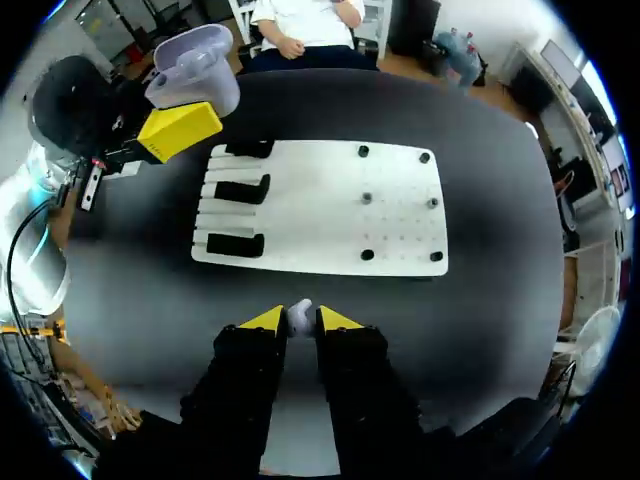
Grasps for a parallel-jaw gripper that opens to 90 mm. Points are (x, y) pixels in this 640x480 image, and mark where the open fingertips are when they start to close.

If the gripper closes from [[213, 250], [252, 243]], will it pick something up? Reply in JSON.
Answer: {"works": false, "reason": "finger_hits_object"}

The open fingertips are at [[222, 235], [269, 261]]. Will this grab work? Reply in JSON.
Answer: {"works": false, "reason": "finger_hits_object"}

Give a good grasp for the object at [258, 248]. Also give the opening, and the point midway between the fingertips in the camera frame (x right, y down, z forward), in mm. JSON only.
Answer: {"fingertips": [[239, 268], [242, 227]], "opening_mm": 43, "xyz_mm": [-71, 15, 215]}

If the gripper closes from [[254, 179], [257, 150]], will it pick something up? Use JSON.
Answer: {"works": false, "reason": "misses"}

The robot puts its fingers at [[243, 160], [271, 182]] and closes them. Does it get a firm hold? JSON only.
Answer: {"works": false, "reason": "finger_hits_object"}

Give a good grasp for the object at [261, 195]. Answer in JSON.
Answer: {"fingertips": [[244, 212], [249, 178]]}

